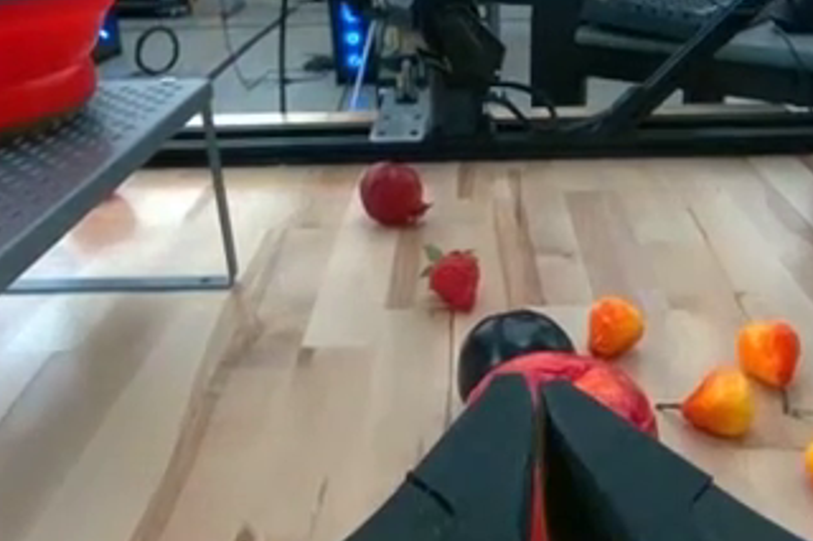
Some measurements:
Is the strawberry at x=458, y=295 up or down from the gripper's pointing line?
Down
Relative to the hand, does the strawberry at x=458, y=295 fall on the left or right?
Left
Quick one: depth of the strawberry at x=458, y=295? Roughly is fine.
Approx. 546 millimetres
